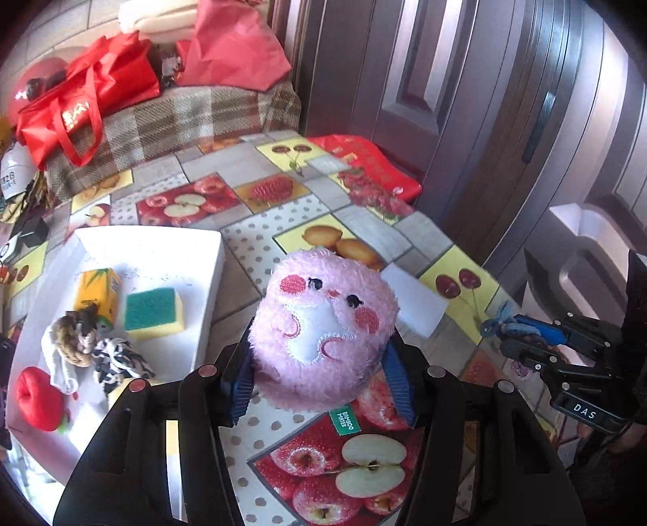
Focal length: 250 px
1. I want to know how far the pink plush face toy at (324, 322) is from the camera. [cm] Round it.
9
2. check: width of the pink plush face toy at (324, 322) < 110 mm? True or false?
true
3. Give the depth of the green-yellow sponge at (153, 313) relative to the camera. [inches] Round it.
8
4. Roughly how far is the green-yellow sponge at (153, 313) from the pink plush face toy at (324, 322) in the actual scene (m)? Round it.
0.19
